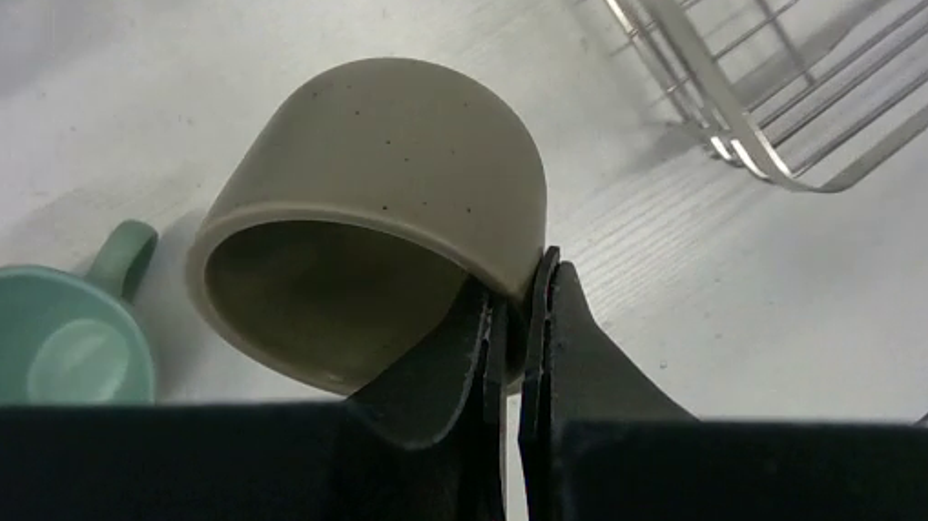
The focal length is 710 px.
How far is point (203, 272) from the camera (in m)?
0.126
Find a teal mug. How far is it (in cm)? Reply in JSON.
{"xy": [53, 337], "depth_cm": 28.9}
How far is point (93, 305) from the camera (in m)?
0.277
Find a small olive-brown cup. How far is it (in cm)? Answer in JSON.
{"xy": [391, 183], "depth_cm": 11.3}
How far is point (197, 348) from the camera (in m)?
0.303
